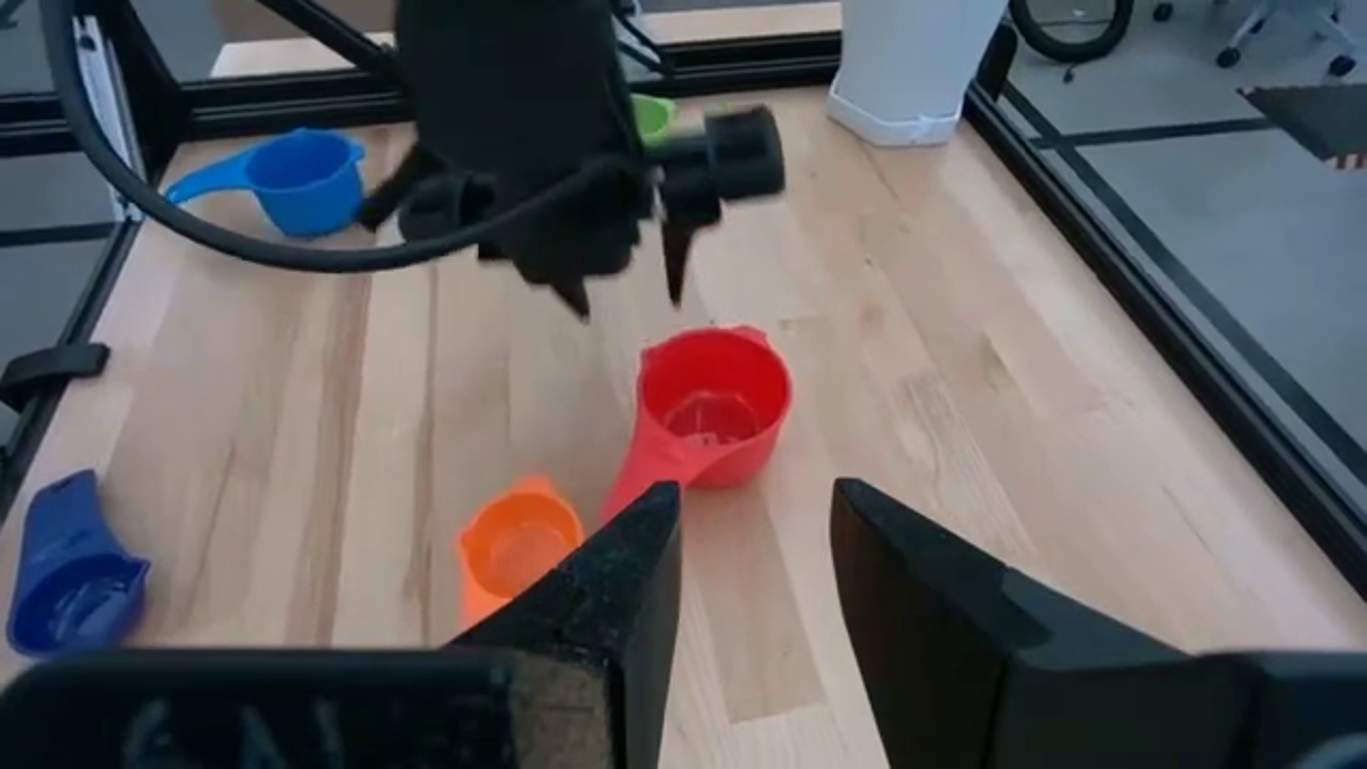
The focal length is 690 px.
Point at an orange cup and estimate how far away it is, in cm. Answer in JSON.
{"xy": [524, 532], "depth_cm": 36.3}
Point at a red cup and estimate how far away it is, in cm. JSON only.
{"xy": [714, 385], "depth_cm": 42.5}
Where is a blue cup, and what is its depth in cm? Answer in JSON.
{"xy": [302, 174], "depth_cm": 54.1}
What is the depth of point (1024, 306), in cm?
50.1
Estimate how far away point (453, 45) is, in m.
0.20
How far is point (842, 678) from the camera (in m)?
0.34
